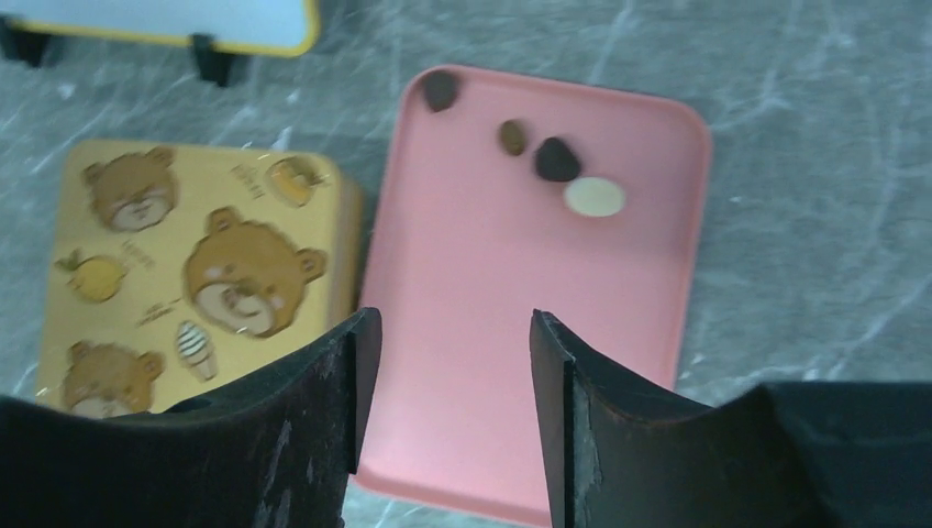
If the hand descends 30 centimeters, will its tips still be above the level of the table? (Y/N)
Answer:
N
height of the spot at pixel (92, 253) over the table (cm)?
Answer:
6.0 centimeters
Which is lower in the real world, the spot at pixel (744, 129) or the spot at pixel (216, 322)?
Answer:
the spot at pixel (744, 129)
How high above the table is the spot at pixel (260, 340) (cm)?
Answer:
6.2 centimeters
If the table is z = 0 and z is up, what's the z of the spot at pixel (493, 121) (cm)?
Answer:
0.0 centimeters
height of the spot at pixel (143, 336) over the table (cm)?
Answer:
6.1 centimeters
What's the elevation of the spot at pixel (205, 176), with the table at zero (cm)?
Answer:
5.9 centimeters
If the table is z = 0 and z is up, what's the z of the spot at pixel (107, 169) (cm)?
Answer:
6.0 centimeters
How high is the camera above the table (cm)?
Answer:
34.6 centimeters
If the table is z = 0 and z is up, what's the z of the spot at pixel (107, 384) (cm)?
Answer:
6.2 centimeters
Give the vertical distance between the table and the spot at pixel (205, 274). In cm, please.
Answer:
6.0 centimeters
